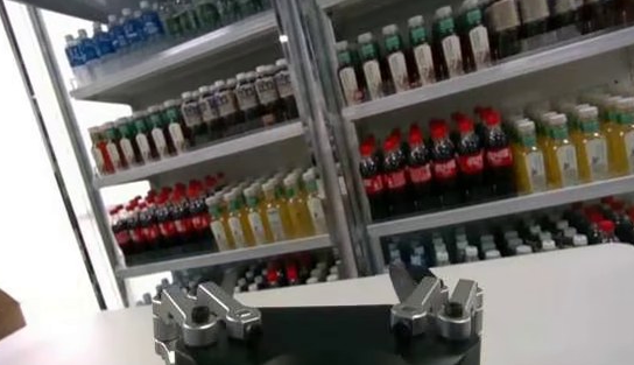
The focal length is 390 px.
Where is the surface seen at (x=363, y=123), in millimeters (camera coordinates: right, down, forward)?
(165, -214, 1408)

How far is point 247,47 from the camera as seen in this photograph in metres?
1.374

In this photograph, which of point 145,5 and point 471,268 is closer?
point 471,268

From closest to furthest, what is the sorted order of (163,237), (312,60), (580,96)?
(312,60)
(580,96)
(163,237)

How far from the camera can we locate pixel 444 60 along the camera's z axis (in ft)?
3.620

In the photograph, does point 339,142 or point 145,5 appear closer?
point 339,142

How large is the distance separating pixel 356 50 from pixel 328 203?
46.6 cm

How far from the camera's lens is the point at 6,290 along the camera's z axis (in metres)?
2.571

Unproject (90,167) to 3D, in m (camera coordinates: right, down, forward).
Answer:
(-1.322, -0.088, 2.201)

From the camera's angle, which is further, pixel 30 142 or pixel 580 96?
pixel 30 142

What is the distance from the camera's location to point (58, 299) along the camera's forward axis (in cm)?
247.3

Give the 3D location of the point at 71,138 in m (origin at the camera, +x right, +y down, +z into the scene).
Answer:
(-1.421, -0.256, 2.184)

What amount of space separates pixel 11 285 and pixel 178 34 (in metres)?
2.369

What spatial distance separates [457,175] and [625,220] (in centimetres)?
45.3

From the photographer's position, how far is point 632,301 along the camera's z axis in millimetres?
422

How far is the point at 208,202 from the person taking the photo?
1.316m

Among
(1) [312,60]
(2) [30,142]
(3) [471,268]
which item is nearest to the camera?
(3) [471,268]

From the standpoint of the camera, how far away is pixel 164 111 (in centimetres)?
134.4

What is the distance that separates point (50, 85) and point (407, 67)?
2089 millimetres

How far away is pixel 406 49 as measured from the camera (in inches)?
44.81

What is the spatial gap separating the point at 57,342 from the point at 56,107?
1.932m

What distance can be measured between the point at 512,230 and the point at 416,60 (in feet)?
2.005

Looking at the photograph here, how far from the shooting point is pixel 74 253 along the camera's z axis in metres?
2.375
